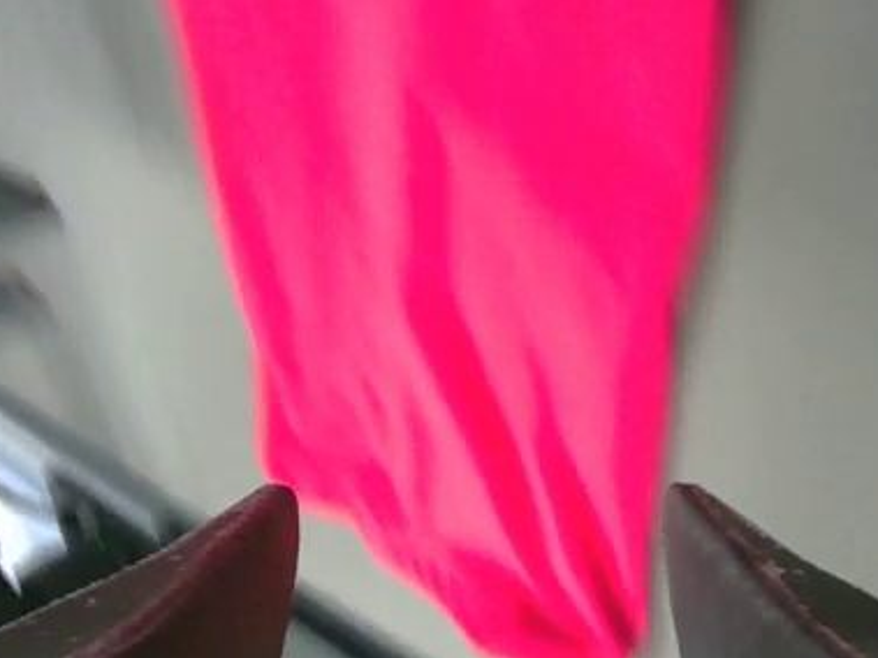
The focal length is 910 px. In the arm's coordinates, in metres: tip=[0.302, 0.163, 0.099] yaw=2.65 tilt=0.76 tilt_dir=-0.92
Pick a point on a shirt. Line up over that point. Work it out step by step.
Shirt: at (457, 158)
Going straight down, the gripper lands at: (736, 305)
Error right in the picture ~ -0.080 m
Error up in the picture ~ 0.016 m
Picture right, in the arm's axes = (cos(yaw), sin(yaw)) = (cos(2.65), sin(2.65)) = (-0.882, 0.472)
Picture up, in the arm's axes = (-sin(yaw), cos(yaw)) = (-0.472, -0.882)
Move = error right * picture right + error up * picture up = -0.080 * (-0.882, 0.472) + 0.016 * (-0.472, -0.882) = (0.063, -0.052) m
Goal = tip + move = (0.302, 0.163) + (0.063, -0.052) = (0.365, 0.111) m
Length of the move = sqrt(0.063**2 + (-0.052)**2) = 0.082 m
Already lined up (within 0.02 m)? 0.082 >= 0.02, so no
